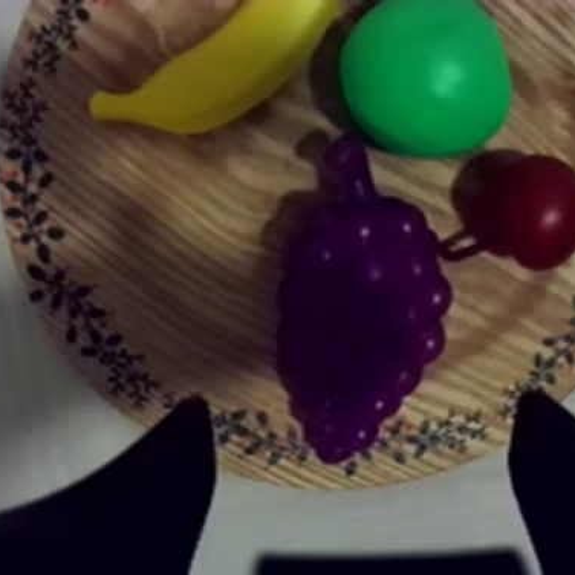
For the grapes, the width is 2.7in.
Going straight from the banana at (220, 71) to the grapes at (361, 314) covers 4.2in.
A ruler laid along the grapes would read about 5.1in.
